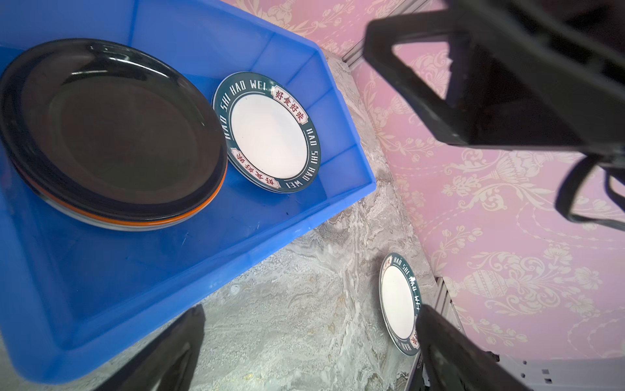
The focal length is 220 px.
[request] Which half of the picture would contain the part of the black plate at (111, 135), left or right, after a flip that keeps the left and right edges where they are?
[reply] left
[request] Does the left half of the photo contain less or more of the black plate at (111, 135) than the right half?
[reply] more
